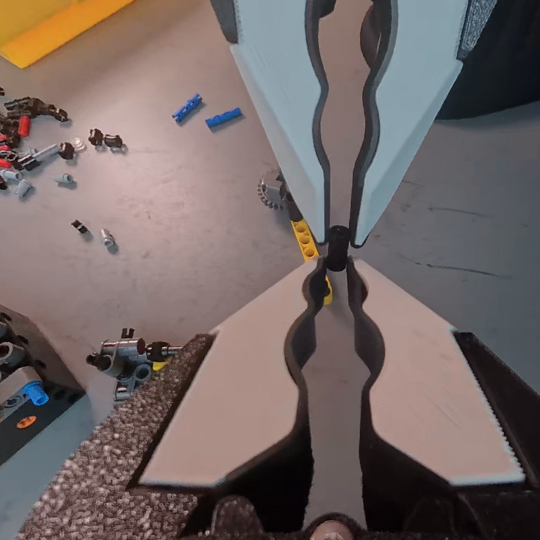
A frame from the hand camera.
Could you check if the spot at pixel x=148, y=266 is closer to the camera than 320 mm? yes
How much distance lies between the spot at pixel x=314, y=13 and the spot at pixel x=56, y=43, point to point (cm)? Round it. Best guess: 29 cm.
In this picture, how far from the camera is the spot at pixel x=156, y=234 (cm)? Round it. Close to 23 cm.
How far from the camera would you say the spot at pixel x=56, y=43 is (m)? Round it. Approximately 0.34 m.
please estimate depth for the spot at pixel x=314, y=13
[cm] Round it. Somewhere near 11 cm.
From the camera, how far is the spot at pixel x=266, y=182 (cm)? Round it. Estimated at 22 cm.
